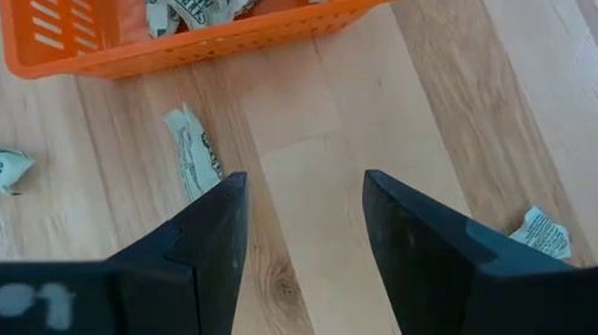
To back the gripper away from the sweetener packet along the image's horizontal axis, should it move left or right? right
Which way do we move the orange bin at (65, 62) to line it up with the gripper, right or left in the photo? right
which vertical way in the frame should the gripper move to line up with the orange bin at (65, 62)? up
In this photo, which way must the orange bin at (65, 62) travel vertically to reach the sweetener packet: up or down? down
